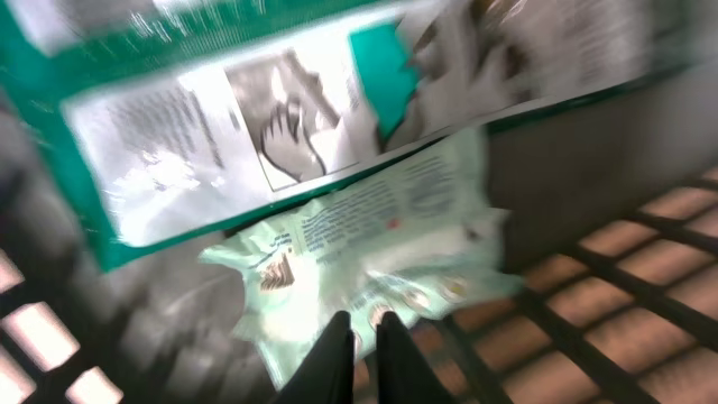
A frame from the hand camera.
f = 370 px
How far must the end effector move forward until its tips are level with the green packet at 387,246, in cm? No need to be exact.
7 centimeters
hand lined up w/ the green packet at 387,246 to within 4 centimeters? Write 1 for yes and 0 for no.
1
